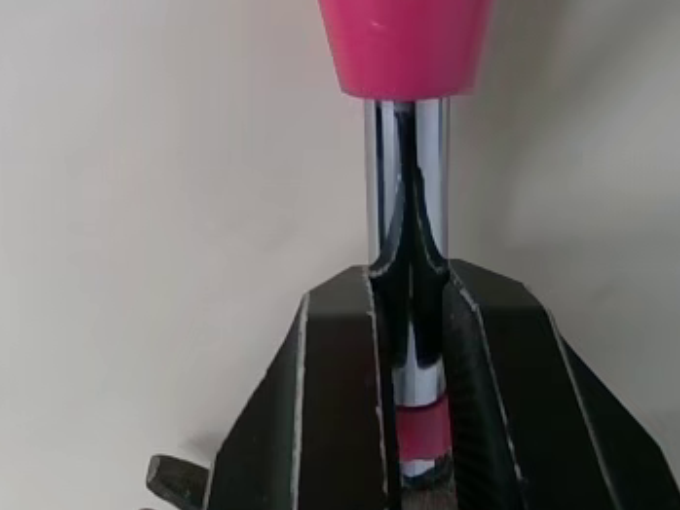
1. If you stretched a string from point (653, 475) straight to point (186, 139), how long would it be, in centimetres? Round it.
6
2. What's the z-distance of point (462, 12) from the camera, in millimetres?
79
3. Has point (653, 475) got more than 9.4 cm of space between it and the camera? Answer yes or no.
no
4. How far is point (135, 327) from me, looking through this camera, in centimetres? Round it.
11
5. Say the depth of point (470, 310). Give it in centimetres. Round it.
8
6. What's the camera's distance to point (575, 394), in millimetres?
68
